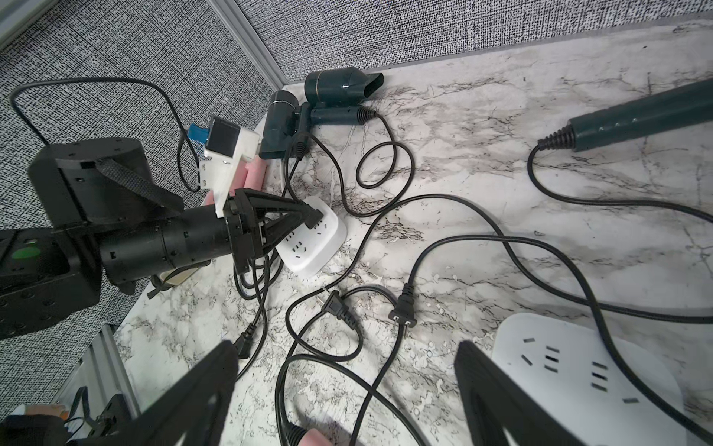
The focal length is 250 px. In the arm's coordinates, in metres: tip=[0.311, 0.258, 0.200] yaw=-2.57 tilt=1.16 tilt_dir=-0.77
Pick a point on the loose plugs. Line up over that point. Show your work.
Loose plugs: at (403, 311)
Spot straight below the gripper: (442, 393)
Error right in the image ≈ -0.021 m
Error up in the image ≈ 0.066 m
Image right, in the arm's axes = (cos(yaw), sin(yaw)) = (cos(-2.57), sin(-2.57)) = (-0.841, -0.541)
Image up, in the arm's axes = (-sin(yaw), cos(yaw)) = (0.541, -0.841)
Move = error right × image right + error up × image up = -0.021 × (-0.841, -0.541) + 0.066 × (0.541, -0.841) = (0.053, -0.044) m
New position = tip + move = (0.311, 0.258) + (0.053, -0.044) = (0.364, 0.214) m
Distance to move = √(0.053² + (-0.044)²) = 0.069 m
Lined up already (within 0.02 m)? 0.069 ≥ 0.02, so no
